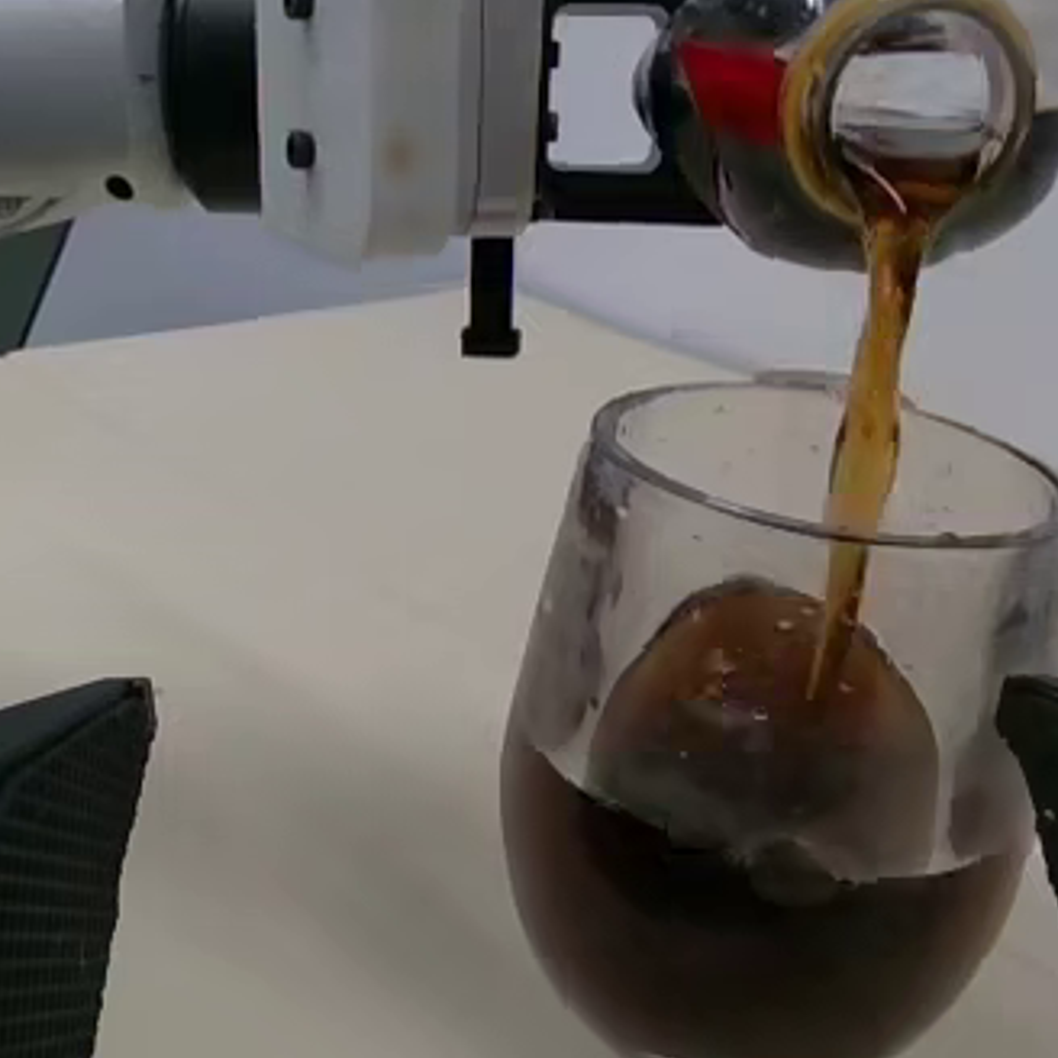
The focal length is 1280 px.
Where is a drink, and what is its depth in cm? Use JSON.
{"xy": [740, 911], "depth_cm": 14.6}
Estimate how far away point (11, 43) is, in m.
0.220
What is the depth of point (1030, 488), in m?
0.156
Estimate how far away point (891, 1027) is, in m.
0.153
